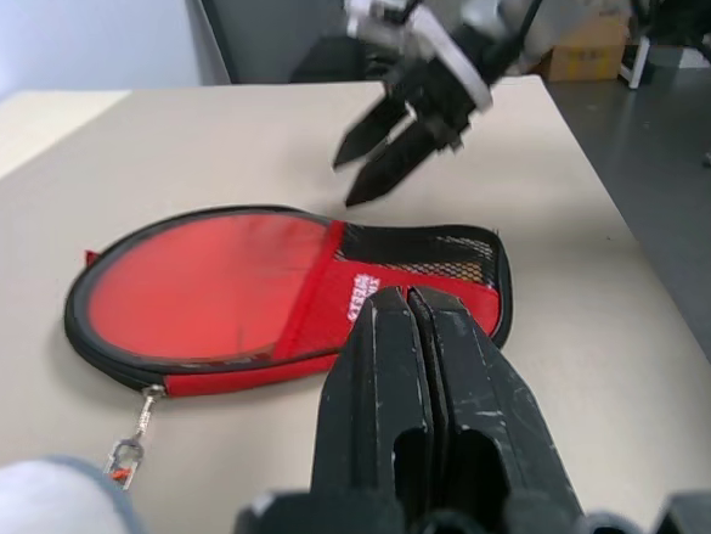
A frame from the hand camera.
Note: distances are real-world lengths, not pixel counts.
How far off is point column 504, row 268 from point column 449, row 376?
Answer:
around 0.247 m
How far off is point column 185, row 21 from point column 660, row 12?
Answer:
around 1.081 m
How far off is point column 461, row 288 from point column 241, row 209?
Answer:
around 0.186 m
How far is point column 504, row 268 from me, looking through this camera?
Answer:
around 0.299 m
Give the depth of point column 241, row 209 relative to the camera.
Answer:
around 0.375 m
